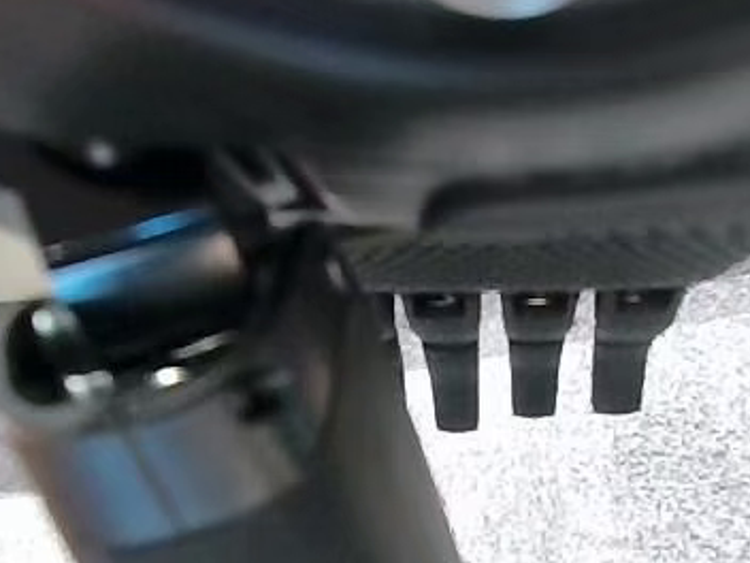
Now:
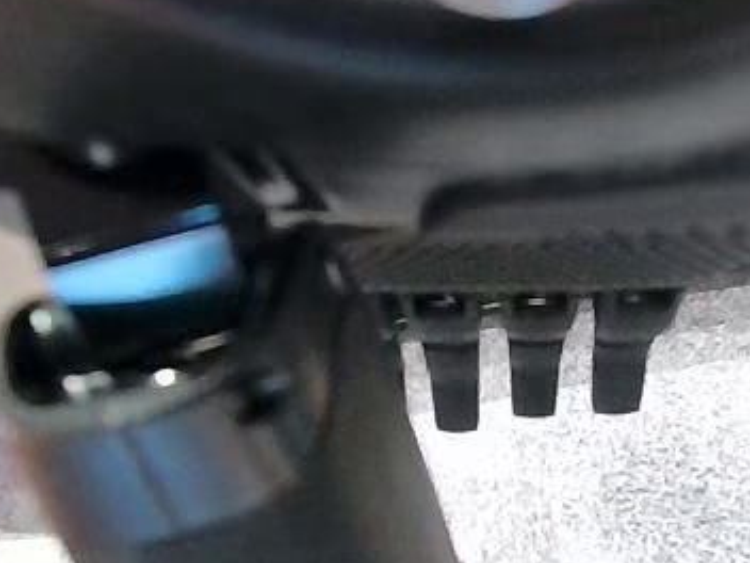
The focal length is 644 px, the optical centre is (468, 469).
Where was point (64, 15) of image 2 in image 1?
on the gripper
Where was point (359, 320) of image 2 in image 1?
on the gripper
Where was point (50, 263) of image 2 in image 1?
on the gripper
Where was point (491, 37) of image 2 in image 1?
on the gripper
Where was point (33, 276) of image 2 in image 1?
out of view
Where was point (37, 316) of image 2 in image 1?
on the gripper
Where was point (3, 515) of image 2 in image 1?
out of view
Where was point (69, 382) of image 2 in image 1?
on the gripper
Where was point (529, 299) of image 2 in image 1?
on the gripper
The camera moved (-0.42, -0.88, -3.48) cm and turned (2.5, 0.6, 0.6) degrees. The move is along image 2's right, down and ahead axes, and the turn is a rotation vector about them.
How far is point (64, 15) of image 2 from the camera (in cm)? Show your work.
Match in image 1: it moves with the camera, so can't triangulate
Depth ≈ 4.9 cm
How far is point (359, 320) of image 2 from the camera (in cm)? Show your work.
Match in image 1: it moves with the camera, so can't triangulate
Depth ≈ 6.3 cm
